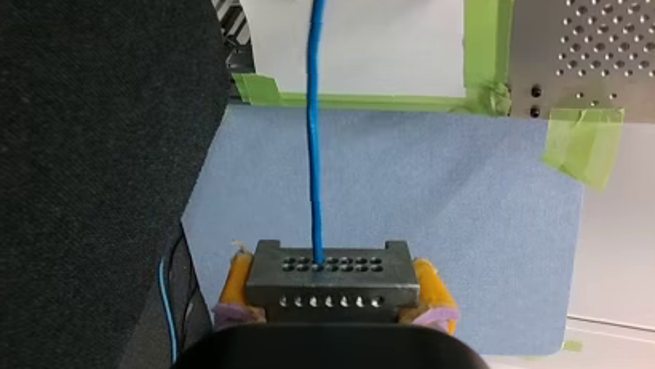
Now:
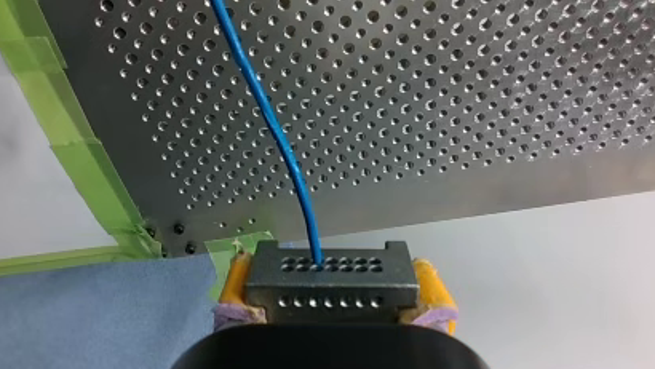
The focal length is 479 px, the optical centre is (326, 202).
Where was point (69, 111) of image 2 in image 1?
out of view
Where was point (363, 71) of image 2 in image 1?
out of view
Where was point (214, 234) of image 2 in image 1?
[567, 102]
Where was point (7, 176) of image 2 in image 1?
[408, 20]
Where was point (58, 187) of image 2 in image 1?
[447, 37]
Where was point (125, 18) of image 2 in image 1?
out of view
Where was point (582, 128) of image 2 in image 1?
out of view
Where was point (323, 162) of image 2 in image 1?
out of view
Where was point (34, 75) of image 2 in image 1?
out of view
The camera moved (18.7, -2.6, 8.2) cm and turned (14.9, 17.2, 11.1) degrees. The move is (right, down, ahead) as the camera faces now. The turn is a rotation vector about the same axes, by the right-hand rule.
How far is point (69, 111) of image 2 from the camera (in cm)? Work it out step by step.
Match in image 1: out of view, so can't triangulate
Estimated depth ≈ 37.5 cm
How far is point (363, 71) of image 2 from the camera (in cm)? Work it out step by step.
Match in image 1: out of view, so can't triangulate
Estimated depth ≈ 36.0 cm
